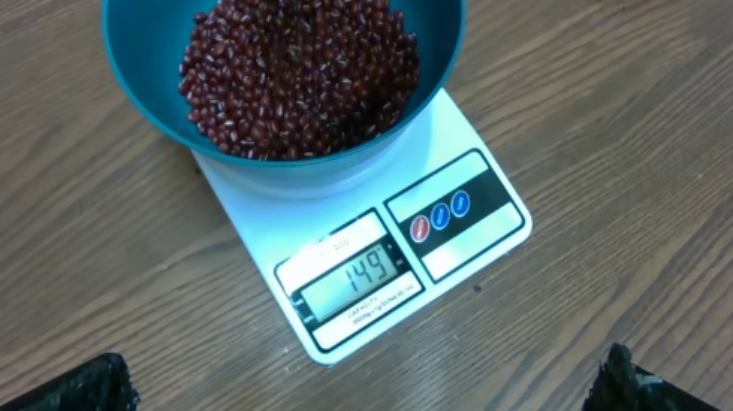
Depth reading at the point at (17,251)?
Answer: The image puts the point at (17,251) at a depth of 11.4 inches.
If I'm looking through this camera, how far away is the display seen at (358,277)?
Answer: From the lens, the display seen at (358,277) is about 10.8 inches away.
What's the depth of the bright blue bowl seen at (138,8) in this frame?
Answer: The bright blue bowl seen at (138,8) appears at a camera distance of 9.5 inches.
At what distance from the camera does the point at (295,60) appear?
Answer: Seen from the camera, the point at (295,60) lies at a depth of 10.6 inches.
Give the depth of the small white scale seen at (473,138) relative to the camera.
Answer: The distance from the camera to the small white scale seen at (473,138) is 11.7 inches.
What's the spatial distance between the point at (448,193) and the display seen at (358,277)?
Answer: The actual distance between the point at (448,193) and the display seen at (358,277) is close to 2.8 inches.
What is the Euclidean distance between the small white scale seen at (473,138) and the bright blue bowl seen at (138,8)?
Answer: Measured in 3D, the distance from the small white scale seen at (473,138) to the bright blue bowl seen at (138,8) is 7.7 inches.
